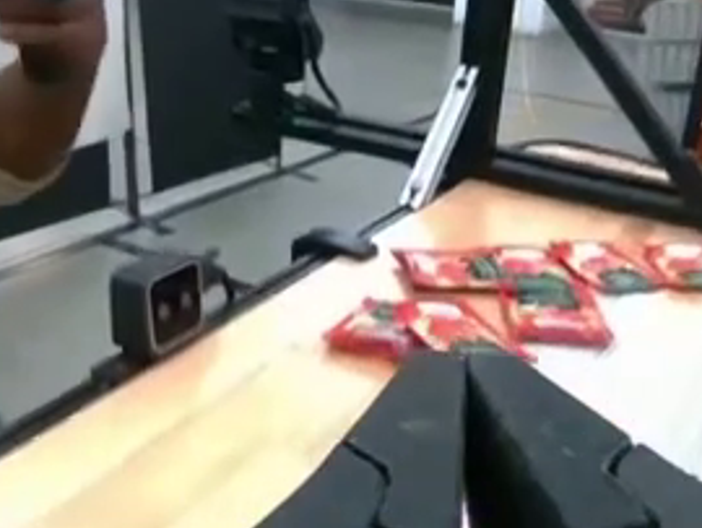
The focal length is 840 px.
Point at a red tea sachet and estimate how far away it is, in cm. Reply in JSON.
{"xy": [451, 271], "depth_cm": 58.6}
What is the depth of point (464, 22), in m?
0.778
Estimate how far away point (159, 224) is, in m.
2.517
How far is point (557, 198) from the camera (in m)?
0.773
